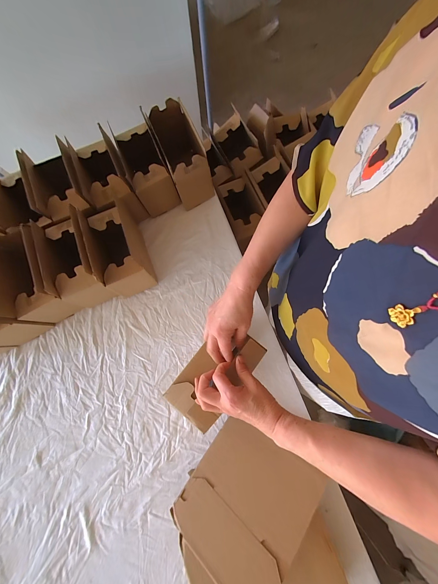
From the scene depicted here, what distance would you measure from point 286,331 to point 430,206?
262 mm

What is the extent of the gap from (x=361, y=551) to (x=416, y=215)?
726 mm

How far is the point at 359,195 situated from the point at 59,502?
2.860 ft

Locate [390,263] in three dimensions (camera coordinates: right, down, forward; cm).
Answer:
(13.4, -2.2, 17.8)

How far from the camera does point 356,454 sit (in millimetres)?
290

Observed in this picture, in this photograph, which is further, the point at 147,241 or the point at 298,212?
the point at 147,241

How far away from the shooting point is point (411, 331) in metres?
0.177

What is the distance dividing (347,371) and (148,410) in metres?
0.521

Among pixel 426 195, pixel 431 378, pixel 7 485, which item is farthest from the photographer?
pixel 7 485

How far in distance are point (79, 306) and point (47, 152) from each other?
2.241ft

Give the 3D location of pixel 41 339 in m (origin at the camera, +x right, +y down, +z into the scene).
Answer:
(-0.516, 0.140, 0.662)

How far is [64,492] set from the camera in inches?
22.15

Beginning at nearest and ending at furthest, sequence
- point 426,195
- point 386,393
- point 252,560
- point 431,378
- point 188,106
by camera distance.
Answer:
point 426,195, point 431,378, point 386,393, point 252,560, point 188,106

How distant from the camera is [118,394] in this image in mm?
613

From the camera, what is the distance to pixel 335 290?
9.81 inches

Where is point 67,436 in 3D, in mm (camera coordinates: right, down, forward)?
(-396, 377, 593)

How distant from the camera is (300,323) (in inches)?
13.50

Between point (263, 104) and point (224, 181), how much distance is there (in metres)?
1.436

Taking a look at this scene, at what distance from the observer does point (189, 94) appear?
2.512ft

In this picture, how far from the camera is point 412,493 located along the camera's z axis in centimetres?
24.8

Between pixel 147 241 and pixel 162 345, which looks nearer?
pixel 162 345

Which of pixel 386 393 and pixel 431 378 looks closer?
pixel 431 378

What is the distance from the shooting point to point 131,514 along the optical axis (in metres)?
0.544
